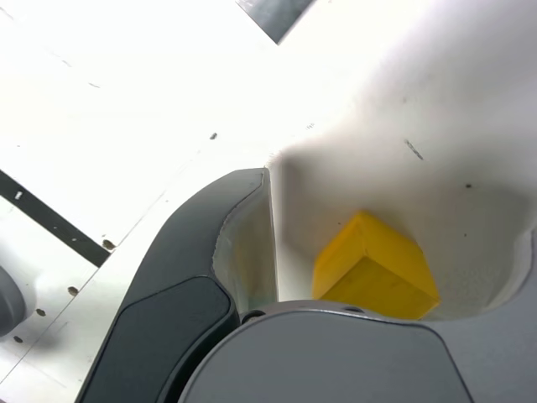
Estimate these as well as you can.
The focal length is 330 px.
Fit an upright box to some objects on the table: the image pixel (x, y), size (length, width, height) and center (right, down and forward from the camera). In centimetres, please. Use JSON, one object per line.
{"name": "yellow cube", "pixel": [369, 265], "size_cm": [5.3, 3.0, 4.4], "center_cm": [4.8, 2.7, 15.4]}

